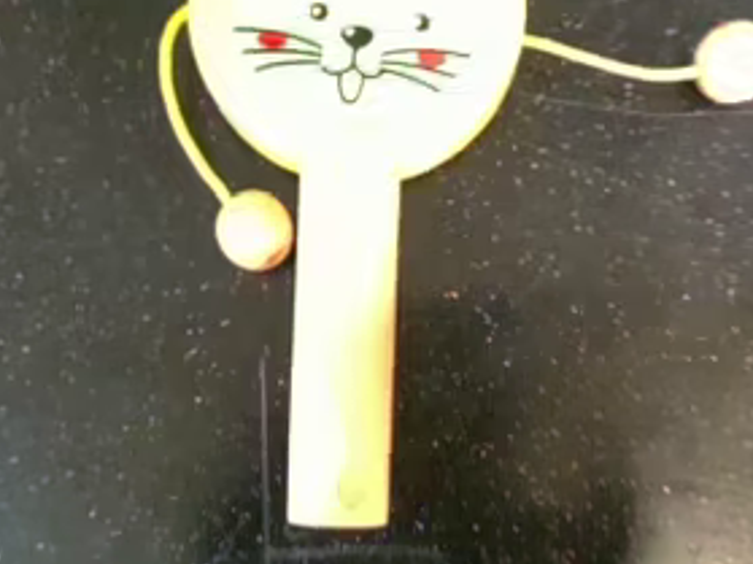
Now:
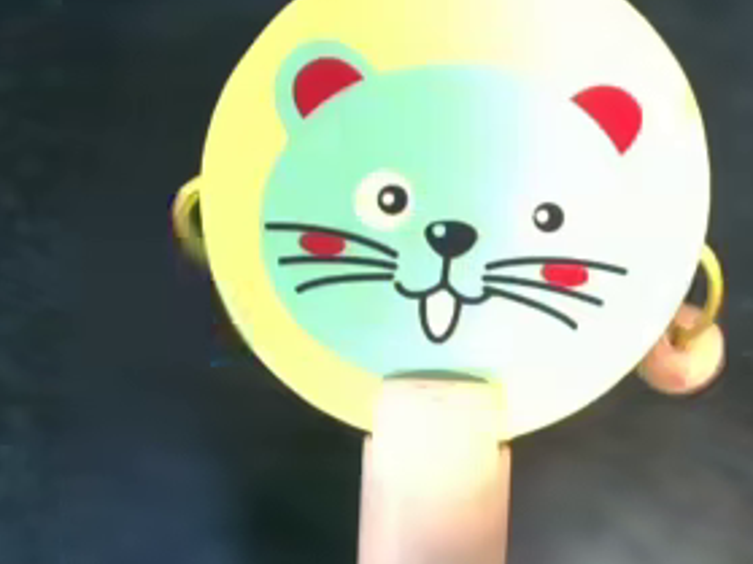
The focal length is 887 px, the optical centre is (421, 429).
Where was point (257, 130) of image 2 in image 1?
moved
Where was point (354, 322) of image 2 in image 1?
moved
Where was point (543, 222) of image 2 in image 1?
moved
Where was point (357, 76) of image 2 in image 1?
moved
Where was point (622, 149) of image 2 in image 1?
moved
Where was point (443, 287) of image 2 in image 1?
moved
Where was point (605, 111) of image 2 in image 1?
moved
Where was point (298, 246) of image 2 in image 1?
moved
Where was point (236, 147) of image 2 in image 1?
moved
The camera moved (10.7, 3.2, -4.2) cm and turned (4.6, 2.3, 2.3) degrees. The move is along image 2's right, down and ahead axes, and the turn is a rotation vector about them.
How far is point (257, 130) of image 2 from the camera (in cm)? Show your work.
In image 1: it moved, so can't triangulate
Estimated depth ≈ 7.7 cm
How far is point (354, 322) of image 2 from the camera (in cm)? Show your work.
In image 1: it moved, so can't triangulate
Estimated depth ≈ 7.7 cm
